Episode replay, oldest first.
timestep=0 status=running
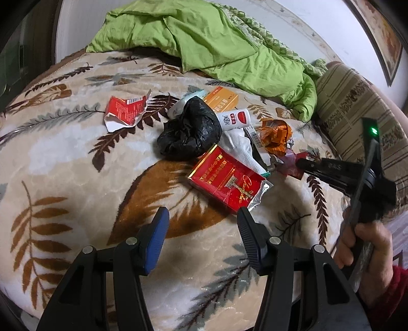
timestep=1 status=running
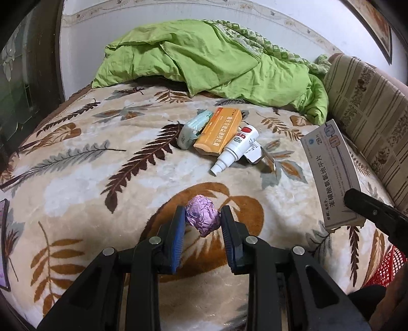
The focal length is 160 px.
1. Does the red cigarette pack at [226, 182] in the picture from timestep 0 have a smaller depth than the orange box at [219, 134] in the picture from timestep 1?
Yes.
